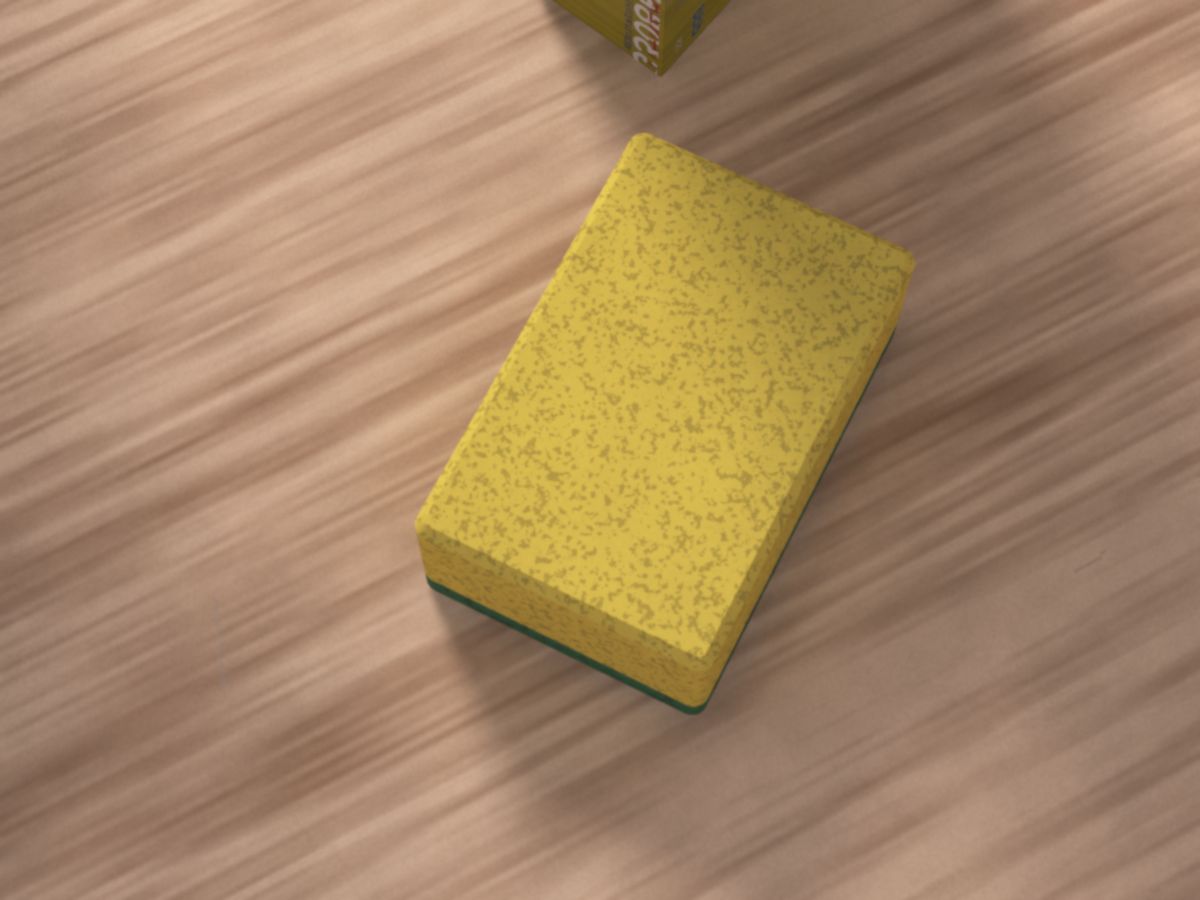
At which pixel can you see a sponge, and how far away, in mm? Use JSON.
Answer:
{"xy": [663, 421], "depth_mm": 457}

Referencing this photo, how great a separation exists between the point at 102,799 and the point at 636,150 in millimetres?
167

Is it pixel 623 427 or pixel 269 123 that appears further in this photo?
pixel 269 123

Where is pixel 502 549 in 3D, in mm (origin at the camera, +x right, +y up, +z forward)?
(-18, -19, 448)

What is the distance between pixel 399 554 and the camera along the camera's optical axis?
0.49 meters

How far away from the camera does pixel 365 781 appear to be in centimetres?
46.9

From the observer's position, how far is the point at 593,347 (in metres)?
0.46

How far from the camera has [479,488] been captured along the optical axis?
17.80 inches

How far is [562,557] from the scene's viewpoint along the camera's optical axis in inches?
17.61

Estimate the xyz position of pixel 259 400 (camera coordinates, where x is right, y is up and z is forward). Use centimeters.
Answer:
(-7.1, 1.0, 49.8)

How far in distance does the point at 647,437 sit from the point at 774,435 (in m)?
0.02

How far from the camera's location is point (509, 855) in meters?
0.46

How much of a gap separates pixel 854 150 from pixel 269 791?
0.19m

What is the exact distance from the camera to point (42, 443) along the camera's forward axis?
494 mm

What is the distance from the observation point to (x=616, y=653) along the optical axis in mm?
458

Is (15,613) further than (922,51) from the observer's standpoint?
No

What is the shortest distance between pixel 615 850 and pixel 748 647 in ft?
0.16
